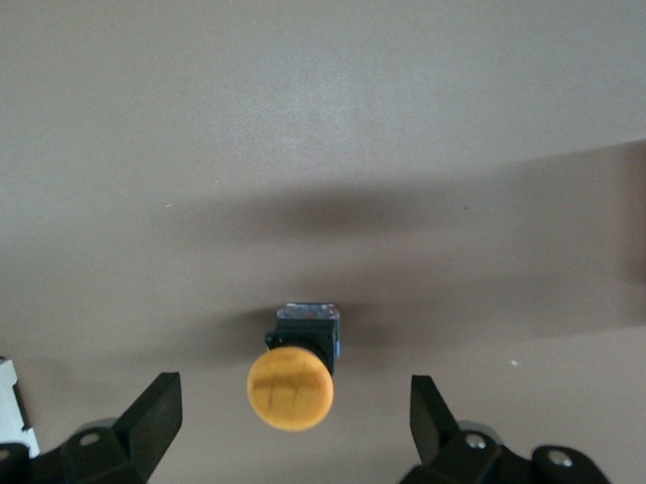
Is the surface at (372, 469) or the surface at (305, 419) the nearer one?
the surface at (305, 419)

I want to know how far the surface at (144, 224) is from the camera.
24.0cm

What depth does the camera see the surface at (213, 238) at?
24.1cm

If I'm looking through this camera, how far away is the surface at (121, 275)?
24.7cm

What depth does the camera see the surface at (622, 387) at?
25.3cm

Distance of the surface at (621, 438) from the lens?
26.0cm

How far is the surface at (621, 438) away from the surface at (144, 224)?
34.2cm

